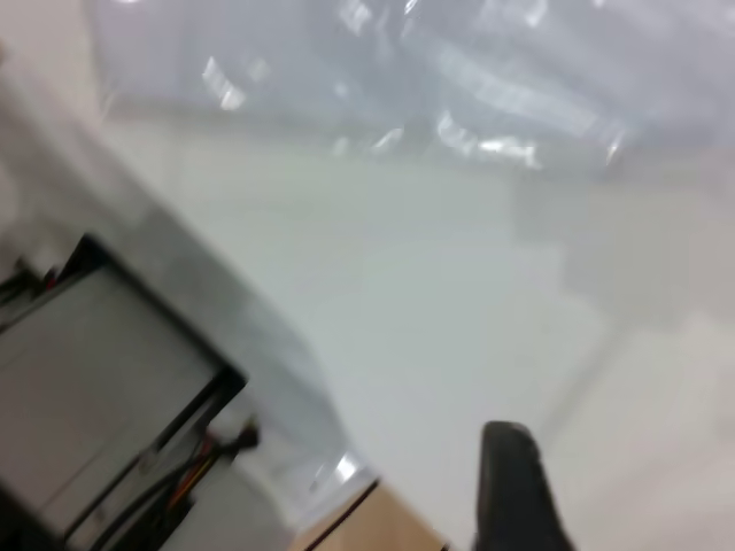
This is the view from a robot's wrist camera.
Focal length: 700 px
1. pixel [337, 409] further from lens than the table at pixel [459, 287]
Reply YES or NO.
YES
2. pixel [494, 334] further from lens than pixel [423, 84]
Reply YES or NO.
YES
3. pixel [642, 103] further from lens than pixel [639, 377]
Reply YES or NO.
NO
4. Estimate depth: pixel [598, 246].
19.1 cm
